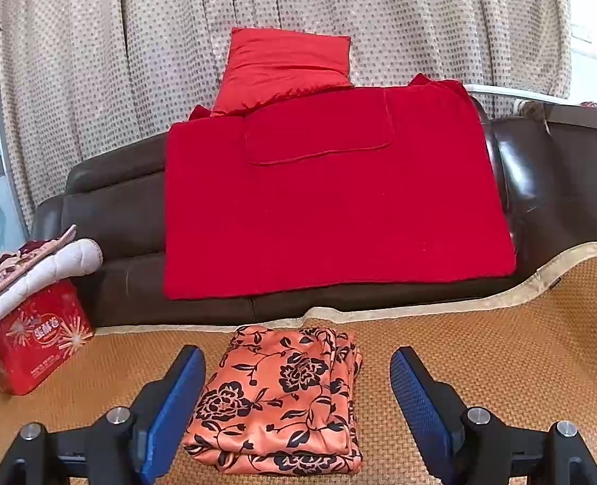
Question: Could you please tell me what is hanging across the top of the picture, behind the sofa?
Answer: It is a light-coloured patterned curtain.

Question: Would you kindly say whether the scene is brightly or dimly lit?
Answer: Brightly lit

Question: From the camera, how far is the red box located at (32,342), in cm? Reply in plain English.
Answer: It's 55.1 cm away.

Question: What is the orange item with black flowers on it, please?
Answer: A folded piece of fabric

